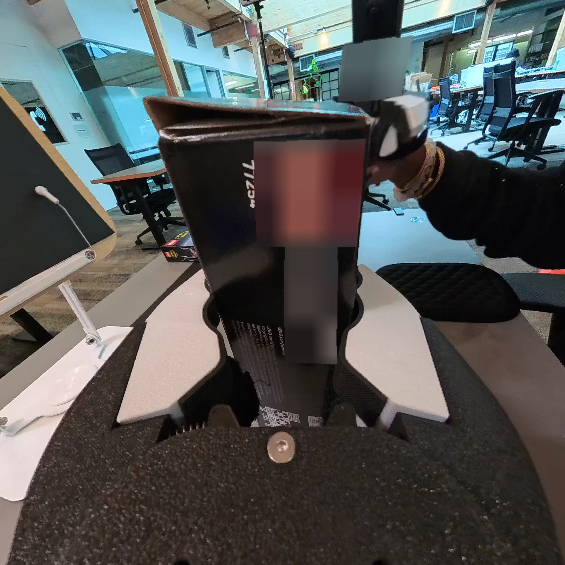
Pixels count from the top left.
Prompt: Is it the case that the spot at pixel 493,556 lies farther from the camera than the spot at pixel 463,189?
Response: No

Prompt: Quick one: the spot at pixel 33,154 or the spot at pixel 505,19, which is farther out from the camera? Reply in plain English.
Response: It's the spot at pixel 505,19.

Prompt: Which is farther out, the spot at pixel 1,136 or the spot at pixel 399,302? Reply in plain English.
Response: That's the spot at pixel 1,136.

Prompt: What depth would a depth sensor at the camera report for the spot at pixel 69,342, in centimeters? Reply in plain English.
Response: The spot at pixel 69,342 sits about 42.7 centimeters away.

